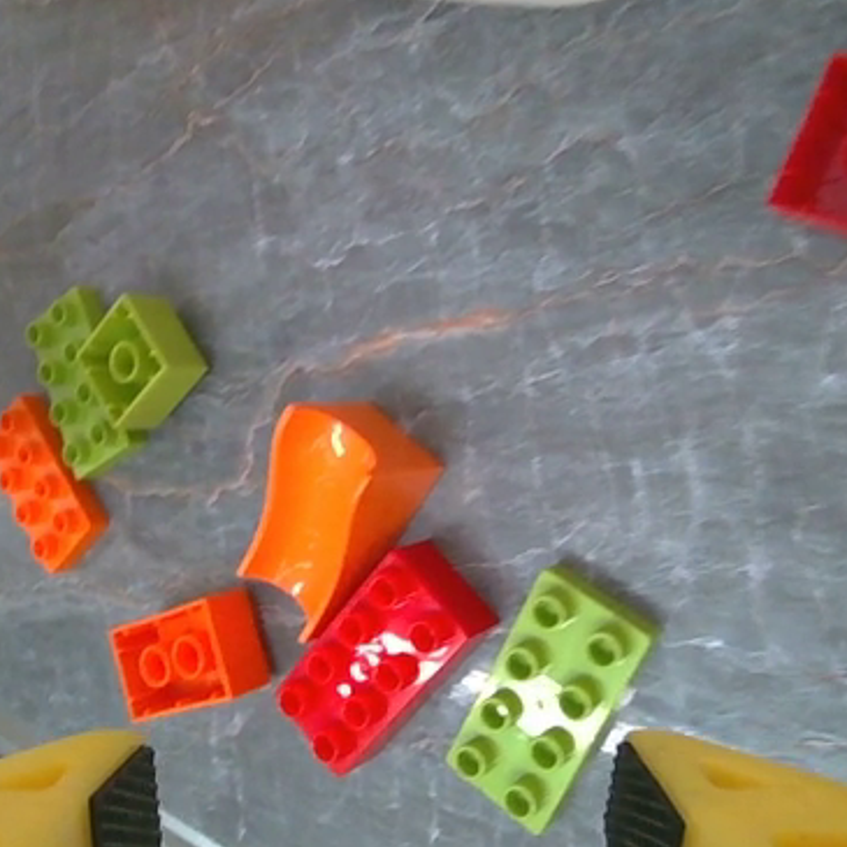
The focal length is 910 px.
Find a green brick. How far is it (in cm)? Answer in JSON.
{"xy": [578, 646], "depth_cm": 22.4}
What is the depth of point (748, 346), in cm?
20.9
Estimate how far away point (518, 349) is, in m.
0.24
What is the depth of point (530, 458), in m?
0.24
